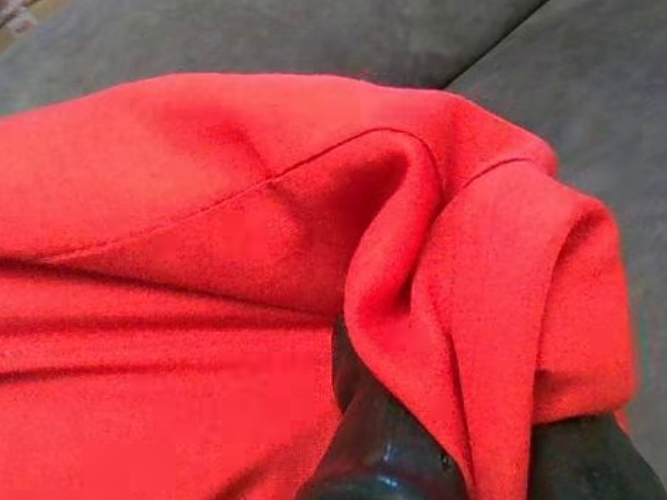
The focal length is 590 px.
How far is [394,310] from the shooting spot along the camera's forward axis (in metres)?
0.072

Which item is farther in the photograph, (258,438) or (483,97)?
(483,97)

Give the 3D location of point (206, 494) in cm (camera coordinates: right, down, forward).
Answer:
(-2.1, 4.0, 9.3)

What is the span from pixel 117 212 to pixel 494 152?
5.7 centimetres

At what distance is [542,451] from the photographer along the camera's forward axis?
0.192 ft

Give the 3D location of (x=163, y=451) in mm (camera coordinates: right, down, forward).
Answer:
(-28, 34, 96)

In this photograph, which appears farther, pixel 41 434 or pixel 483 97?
pixel 483 97

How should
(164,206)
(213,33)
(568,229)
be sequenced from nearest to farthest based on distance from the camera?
(568,229), (164,206), (213,33)

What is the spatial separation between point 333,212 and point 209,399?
40 mm

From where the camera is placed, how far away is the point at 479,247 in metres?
0.066

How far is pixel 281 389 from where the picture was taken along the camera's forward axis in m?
0.101

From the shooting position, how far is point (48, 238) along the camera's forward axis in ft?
0.305

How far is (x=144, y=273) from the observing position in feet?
0.308

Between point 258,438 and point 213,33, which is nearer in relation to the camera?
point 258,438

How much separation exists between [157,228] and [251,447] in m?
0.039

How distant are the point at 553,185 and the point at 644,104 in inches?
12.74

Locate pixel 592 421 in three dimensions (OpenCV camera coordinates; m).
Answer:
(0.028, 0.019, 0.061)

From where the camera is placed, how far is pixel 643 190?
29.6cm

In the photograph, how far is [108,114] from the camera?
9.2cm

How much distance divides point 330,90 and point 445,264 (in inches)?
1.19

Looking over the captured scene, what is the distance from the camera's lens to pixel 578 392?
2.39 inches

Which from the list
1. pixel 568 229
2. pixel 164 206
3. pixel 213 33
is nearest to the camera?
pixel 568 229

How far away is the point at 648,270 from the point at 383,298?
0.241 meters
